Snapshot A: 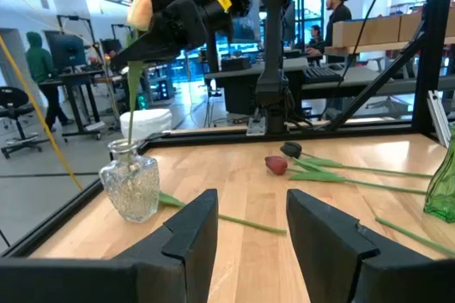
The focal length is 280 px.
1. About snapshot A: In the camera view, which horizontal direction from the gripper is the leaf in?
Right
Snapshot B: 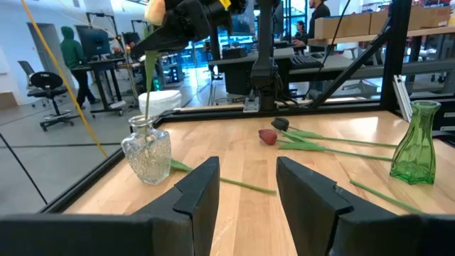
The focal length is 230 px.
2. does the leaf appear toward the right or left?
Right
